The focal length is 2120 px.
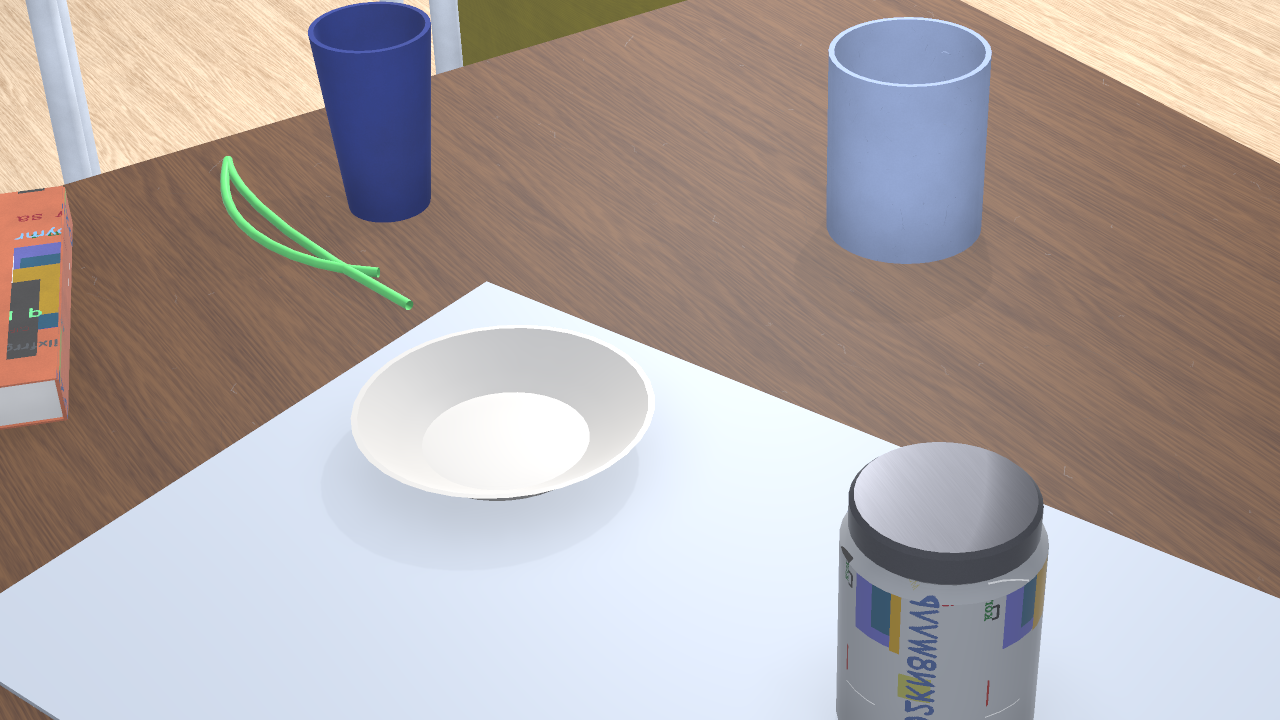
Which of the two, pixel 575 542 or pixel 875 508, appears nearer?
pixel 875 508

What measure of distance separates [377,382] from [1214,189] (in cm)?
50.0

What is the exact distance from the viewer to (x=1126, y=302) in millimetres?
1109

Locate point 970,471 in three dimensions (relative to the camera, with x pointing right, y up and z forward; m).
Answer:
(0.125, -0.042, 0.799)

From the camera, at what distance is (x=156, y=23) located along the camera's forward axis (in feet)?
9.742

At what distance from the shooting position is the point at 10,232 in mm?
1163

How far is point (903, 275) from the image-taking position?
1.139m

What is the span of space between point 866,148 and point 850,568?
0.384m

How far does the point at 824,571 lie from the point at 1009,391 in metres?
0.171

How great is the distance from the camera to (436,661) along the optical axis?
89.0 centimetres

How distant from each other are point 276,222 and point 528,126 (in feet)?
0.596

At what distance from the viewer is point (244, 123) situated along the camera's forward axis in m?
2.700

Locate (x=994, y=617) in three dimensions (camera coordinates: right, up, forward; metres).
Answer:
(0.129, -0.094, 0.773)

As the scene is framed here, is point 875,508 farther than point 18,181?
No

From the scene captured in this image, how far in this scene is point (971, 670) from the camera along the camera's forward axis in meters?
0.784

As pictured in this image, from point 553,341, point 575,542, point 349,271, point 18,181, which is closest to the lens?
point 575,542

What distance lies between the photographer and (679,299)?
3.699 feet
